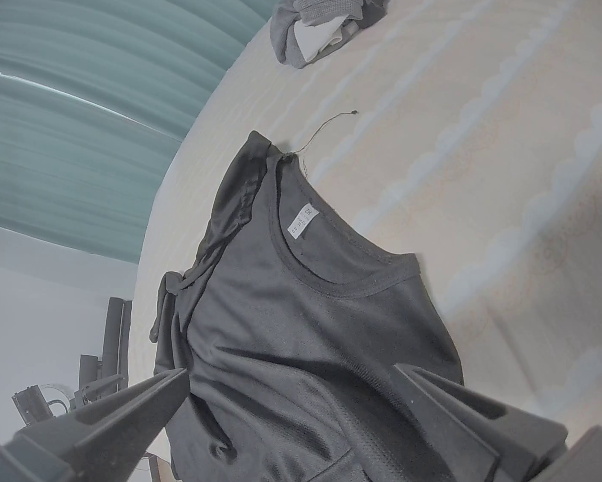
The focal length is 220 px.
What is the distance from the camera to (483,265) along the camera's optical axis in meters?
0.100

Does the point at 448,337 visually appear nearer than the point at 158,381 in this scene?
No

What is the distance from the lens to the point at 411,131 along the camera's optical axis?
154mm

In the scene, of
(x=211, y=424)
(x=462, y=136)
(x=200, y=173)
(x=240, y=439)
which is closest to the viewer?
(x=462, y=136)

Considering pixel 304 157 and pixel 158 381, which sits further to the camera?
pixel 304 157

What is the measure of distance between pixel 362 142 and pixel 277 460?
26.8 centimetres

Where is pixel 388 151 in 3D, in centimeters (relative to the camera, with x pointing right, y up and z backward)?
(6.9, 7.1, -16.4)

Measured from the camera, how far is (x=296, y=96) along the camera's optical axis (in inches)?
11.51

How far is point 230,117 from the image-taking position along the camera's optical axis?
1.687 feet

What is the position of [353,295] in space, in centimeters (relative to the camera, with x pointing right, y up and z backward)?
(3.6, -3.6, -14.4)

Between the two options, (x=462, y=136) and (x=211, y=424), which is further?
(x=211, y=424)

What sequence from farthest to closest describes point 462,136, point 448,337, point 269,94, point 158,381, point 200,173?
point 200,173 > point 269,94 > point 462,136 > point 448,337 > point 158,381

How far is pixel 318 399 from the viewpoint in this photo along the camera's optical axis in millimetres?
124

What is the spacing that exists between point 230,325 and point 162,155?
5.682 feet

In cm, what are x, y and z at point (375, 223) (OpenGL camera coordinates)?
(5.3, 1.3, -15.5)

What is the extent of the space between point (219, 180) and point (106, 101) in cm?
149.1

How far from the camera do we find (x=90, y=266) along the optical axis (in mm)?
1775

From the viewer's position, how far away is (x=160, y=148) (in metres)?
1.409

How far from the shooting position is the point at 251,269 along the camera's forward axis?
237 millimetres

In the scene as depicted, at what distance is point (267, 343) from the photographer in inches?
7.16

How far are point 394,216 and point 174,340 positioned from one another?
0.361m

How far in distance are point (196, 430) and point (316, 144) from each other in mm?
366

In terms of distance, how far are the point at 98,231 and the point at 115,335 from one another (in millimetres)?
1062
